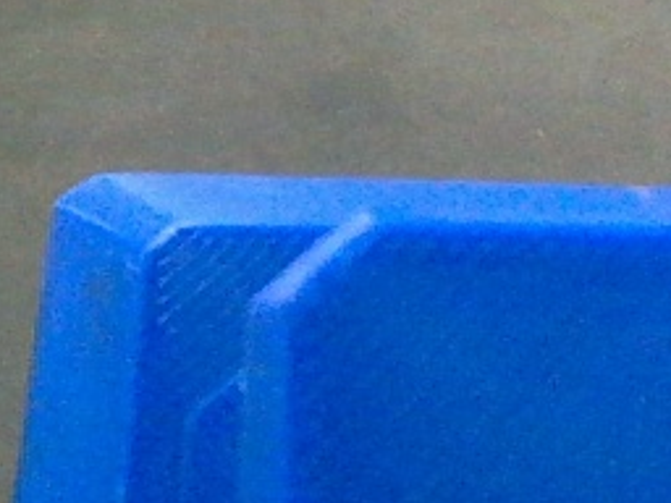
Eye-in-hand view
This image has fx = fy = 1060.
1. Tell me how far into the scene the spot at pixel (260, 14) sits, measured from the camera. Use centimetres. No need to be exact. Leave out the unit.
86
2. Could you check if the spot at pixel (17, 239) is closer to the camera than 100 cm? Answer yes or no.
yes
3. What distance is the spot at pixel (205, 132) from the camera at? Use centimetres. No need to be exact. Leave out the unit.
66
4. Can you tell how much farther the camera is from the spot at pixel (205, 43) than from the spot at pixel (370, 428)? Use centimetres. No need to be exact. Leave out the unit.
73
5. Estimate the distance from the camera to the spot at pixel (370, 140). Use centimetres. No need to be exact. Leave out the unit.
66
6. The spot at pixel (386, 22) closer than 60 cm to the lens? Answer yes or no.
no
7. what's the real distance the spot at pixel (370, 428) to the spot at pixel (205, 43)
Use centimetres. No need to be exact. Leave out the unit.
76
